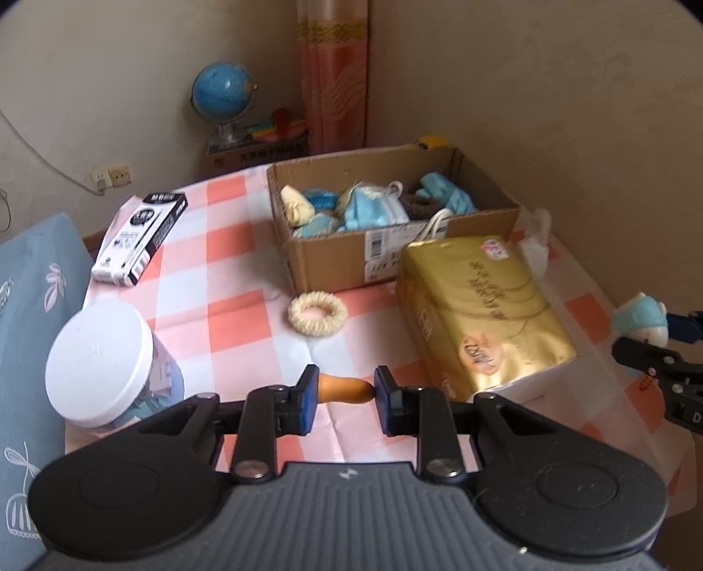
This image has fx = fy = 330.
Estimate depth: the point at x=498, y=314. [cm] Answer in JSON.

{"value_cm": 20.6}

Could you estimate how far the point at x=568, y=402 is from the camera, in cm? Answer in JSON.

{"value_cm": 22.0}

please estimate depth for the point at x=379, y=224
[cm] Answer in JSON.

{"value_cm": 26.6}

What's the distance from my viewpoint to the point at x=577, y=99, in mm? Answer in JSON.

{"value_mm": 258}

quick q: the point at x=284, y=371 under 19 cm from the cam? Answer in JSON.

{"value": false}

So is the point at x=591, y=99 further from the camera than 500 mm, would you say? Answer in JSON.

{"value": false}

